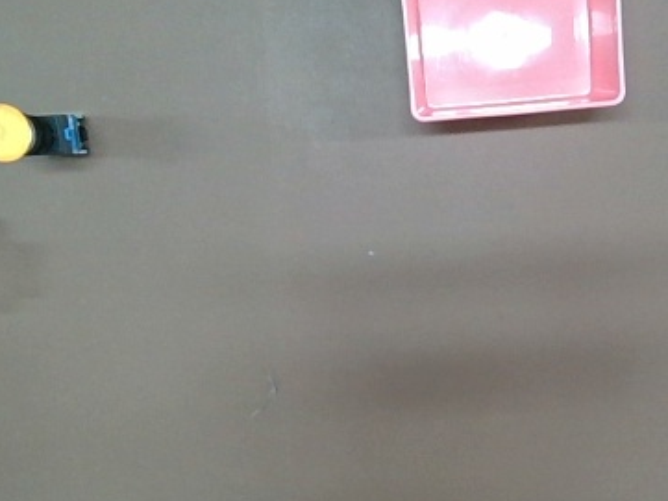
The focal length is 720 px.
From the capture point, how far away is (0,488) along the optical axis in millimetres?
660

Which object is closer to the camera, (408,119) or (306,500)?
(408,119)

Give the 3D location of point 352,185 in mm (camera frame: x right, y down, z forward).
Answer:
(16, -51, 570)

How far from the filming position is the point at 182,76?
578 mm

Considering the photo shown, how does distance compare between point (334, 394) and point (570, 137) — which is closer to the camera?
point (570, 137)

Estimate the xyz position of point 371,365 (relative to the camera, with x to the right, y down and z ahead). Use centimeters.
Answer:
(3.1, 9.5, 59.1)

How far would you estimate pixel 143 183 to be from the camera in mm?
596

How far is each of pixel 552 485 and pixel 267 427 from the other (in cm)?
24.6

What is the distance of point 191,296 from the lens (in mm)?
605

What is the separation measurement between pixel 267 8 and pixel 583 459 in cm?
44.3

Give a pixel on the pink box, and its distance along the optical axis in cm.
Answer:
(513, 28), 53.1 cm

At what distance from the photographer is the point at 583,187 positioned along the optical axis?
0.54 metres

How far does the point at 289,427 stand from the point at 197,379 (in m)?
0.09

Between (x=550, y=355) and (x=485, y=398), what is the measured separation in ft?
0.21

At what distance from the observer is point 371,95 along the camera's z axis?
558 mm

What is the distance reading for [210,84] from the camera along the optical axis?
0.57 meters

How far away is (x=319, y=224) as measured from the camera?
0.58m

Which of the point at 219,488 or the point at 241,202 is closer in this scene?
the point at 241,202
